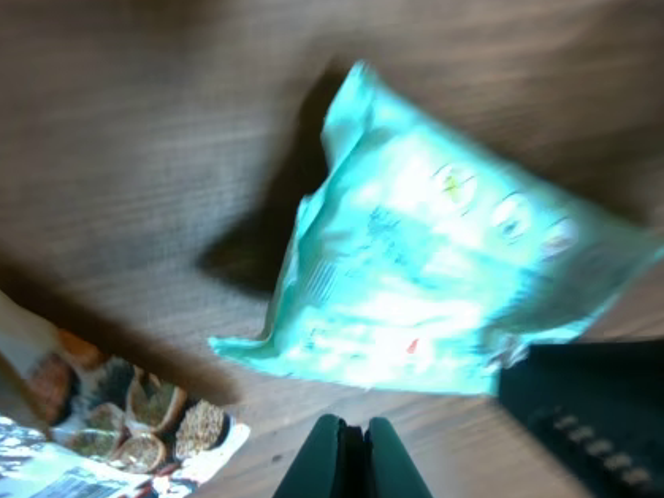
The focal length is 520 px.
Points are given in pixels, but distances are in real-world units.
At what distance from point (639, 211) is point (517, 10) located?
89mm

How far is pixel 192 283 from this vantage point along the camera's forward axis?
0.469 feet

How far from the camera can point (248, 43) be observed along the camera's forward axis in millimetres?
108

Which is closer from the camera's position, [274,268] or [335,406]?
[274,268]

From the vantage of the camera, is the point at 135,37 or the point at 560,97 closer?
the point at 135,37

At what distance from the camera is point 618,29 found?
0.12 m

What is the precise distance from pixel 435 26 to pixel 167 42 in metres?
0.06

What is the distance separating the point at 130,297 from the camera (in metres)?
0.14

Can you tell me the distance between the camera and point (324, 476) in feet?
0.22

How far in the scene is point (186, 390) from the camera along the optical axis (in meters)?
0.17

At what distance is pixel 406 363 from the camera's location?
0.492 feet

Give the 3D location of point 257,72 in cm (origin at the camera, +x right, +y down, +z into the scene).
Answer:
(-1.6, -3.8, 11.2)

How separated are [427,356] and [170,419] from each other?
0.08 m

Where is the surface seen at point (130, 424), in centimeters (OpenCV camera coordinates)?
(-5.3, 4.7, 13.7)

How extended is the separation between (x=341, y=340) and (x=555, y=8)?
0.315ft

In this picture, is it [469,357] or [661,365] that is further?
[469,357]

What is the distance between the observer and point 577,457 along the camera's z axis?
0.444ft
